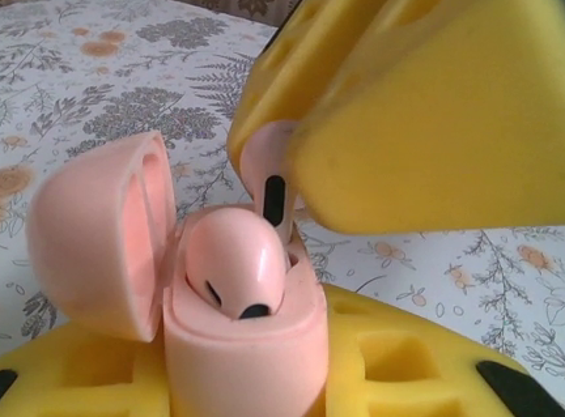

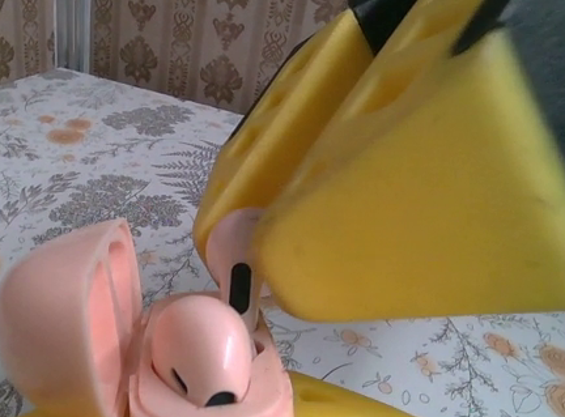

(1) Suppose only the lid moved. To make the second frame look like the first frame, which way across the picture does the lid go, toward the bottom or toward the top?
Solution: toward the top
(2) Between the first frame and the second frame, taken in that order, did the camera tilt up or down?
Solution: up
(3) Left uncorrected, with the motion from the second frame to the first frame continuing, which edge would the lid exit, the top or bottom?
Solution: top
